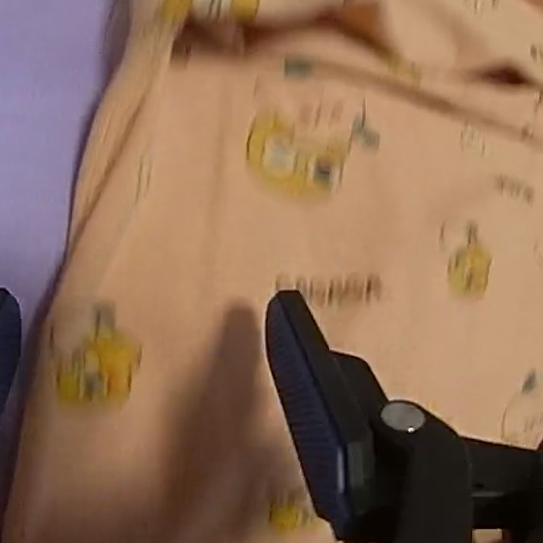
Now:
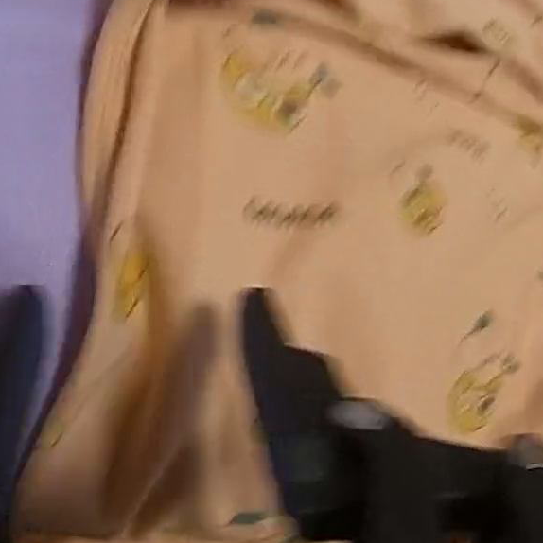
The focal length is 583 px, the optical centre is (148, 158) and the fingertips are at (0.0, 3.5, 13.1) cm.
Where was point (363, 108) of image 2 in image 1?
[406, 161]
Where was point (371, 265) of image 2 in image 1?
[416, 338]
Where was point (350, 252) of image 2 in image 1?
[394, 326]
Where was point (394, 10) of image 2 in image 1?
[437, 48]
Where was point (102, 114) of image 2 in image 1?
[111, 188]
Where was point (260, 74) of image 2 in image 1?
[293, 133]
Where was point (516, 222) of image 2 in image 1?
out of view
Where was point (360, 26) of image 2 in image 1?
[401, 68]
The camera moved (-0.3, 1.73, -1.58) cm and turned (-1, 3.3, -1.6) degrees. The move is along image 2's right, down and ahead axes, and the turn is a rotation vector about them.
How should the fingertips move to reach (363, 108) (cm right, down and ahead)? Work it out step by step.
In image 1: (406, 161)
Lens distortion: too large to triangulate
Depth by eye ≈ 19.1 cm
Right of the camera ≈ 7.4 cm
Down from the camera ≈ -1.7 cm
From the fingertips = (right, down, depth) − fingertips = (7.4, -1.7, 19.1) − (0.0, 3.5, 13.1) = (7.4, -5.2, 6.0) cm
Is that point where the fingertips would close? no
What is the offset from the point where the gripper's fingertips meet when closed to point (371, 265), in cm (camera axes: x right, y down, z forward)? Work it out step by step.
In image 1: (416, 338)
Lens distortion: too large to triangulate
Depth by eye ≈ 16.6 cm
Right of the camera ≈ 6.8 cm
Down from the camera ≈ 3.2 cm
From the fingertips = (right, down, depth) − fingertips = (6.8, 3.2, 16.6) − (0.0, 3.5, 13.1) = (6.8, -0.3, 3.5) cm
Is that point where the fingertips would close? no
